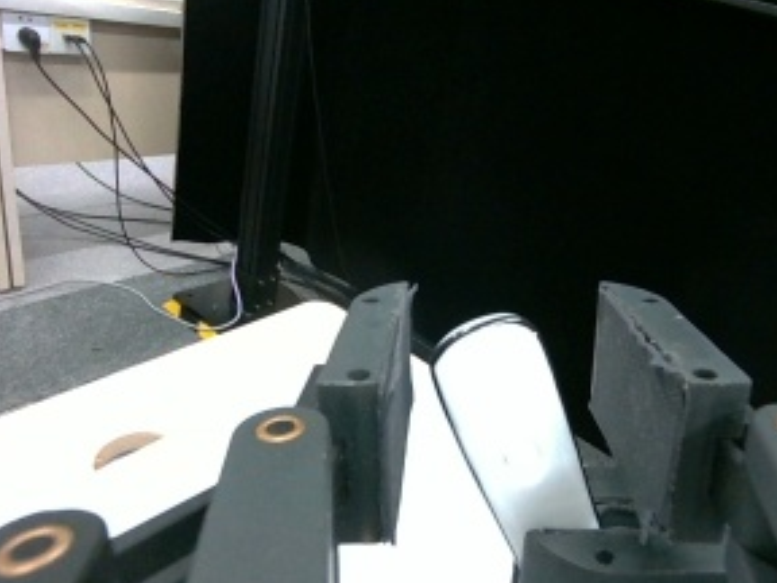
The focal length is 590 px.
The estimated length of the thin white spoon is 3.5 cm.
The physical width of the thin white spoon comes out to 1.6 cm.
